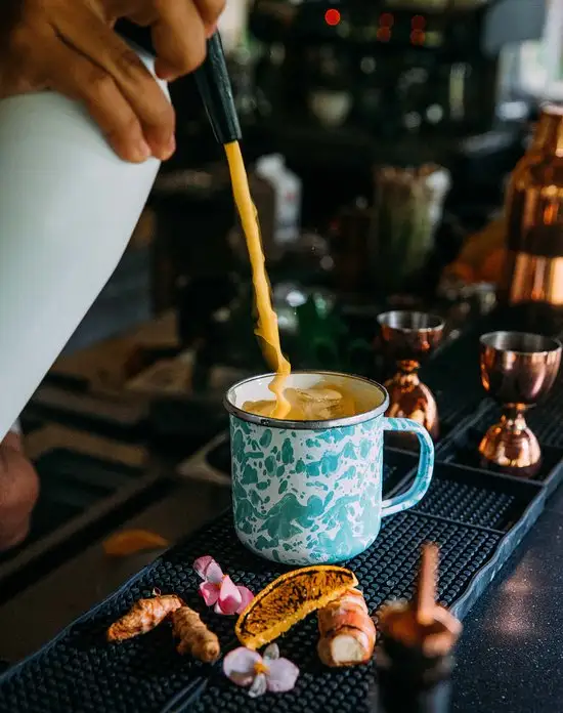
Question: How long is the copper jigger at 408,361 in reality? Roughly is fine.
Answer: About 8 cm.

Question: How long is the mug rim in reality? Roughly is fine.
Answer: About 8 cm.

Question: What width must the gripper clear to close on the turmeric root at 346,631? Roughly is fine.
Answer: About 3 cm.

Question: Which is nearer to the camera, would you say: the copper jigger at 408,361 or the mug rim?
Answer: The mug rim.

